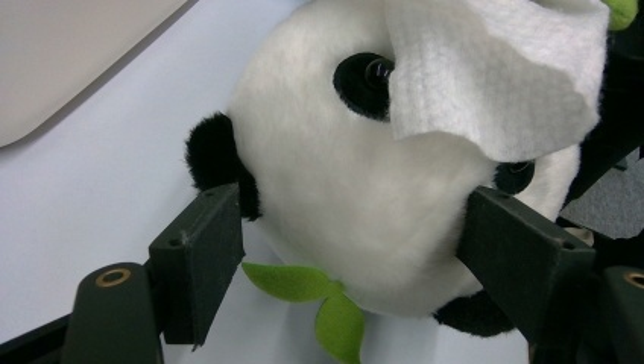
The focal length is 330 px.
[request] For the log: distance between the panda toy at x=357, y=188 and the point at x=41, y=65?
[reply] My estimate is 0.181 metres.
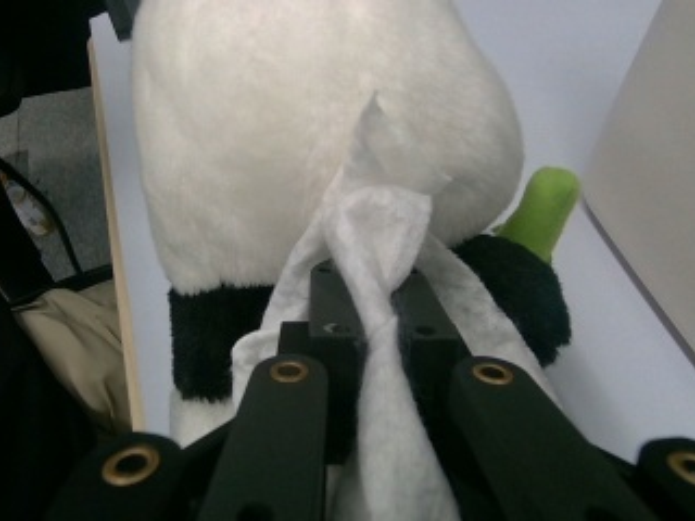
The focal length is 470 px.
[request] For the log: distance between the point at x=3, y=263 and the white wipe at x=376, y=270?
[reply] My estimate is 0.572 metres.
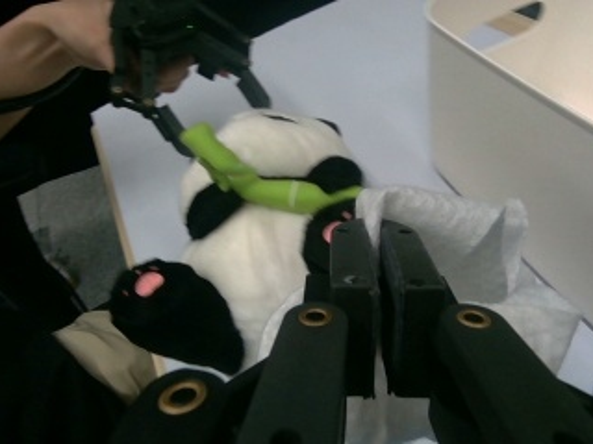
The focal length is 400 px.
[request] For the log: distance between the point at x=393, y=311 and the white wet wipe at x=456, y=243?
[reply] My estimate is 0.056 metres.
